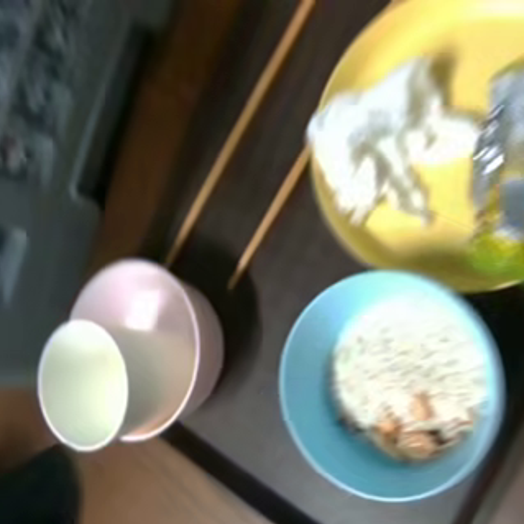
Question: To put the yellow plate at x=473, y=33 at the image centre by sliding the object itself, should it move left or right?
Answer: left

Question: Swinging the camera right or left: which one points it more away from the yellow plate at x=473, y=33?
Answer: left

